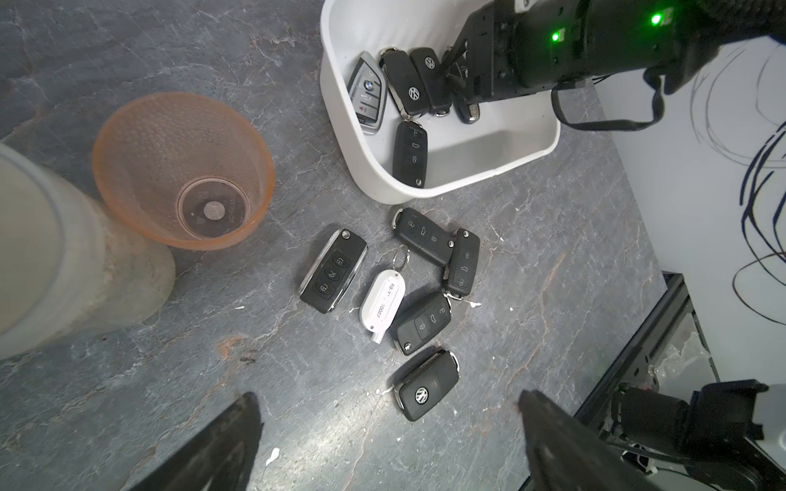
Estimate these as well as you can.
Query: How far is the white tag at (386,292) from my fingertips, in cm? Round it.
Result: 15 cm
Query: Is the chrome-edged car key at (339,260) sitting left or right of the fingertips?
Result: left
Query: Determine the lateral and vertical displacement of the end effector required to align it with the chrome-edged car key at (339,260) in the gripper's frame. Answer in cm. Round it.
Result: 4 cm left; 2 cm down
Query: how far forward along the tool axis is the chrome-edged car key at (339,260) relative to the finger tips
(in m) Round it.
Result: 0.13 m
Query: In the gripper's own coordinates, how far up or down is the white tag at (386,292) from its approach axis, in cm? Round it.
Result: 6 cm down
